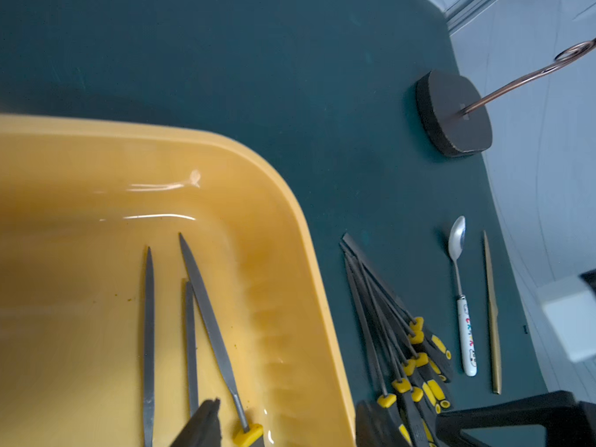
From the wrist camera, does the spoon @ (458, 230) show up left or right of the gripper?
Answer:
right
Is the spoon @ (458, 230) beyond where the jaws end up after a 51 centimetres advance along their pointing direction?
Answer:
No.
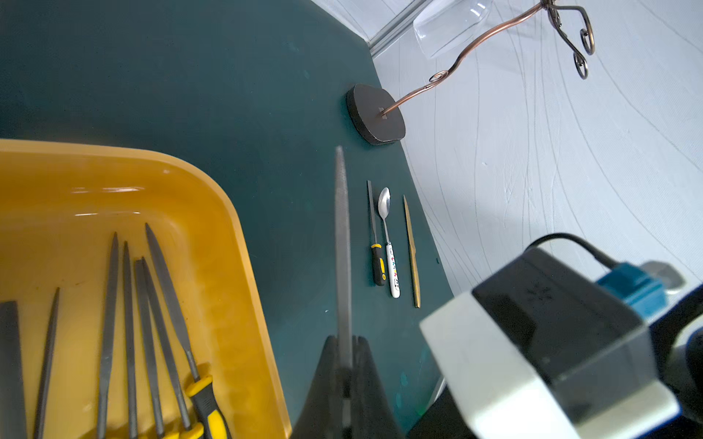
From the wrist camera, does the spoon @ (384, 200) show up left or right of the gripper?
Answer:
right
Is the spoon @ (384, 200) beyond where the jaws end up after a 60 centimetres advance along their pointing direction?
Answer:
No.
